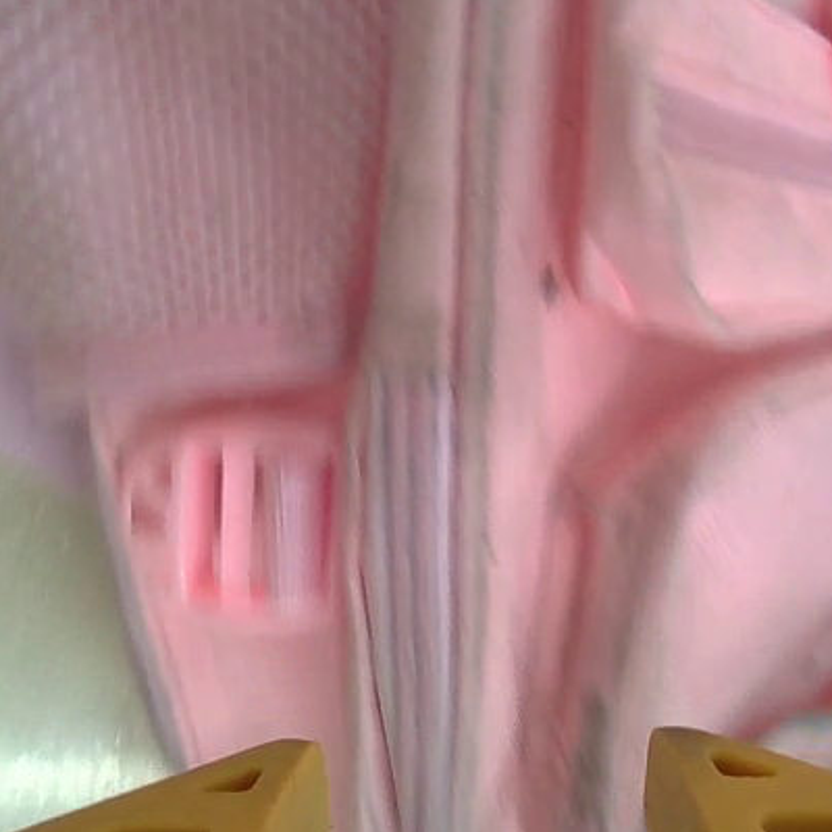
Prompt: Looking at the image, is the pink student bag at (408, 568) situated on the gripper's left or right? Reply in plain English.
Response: The pink student bag at (408, 568) lies to the gripper's left.

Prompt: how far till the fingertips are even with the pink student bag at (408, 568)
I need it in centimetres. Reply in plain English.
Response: The forward offset of the pink student bag at (408, 568) from the gripper's fingertips along the gripper's axis is 3.7 cm.

